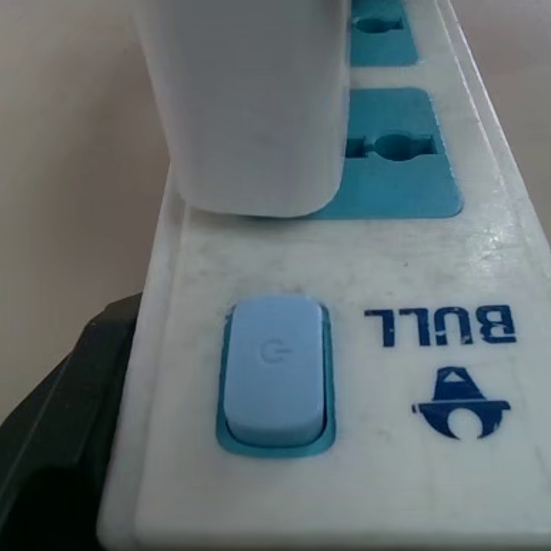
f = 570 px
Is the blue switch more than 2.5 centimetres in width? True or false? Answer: false
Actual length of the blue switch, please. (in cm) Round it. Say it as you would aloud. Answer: two centimetres
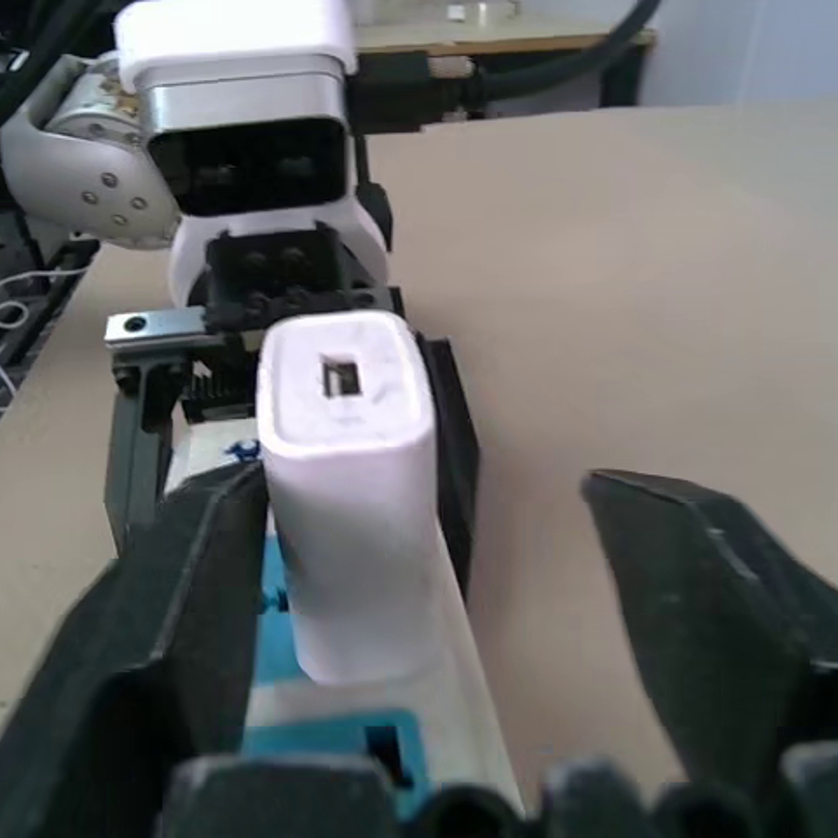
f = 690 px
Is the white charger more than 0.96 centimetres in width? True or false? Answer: true
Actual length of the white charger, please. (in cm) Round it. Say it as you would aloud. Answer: six centimetres
